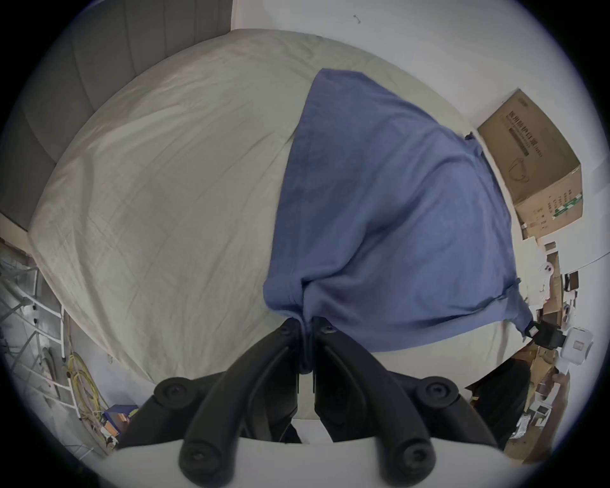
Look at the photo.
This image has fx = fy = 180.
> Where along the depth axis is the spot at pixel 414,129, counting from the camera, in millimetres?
approx. 192 mm
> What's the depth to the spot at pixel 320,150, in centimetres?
approx. 17.5 cm
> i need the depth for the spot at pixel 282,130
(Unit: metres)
approx. 0.182 m
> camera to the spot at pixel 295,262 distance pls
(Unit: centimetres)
approx. 14.0 cm
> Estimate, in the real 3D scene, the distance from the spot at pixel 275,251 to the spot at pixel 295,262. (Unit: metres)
approx. 0.018 m
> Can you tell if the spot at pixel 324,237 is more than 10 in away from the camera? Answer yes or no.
no
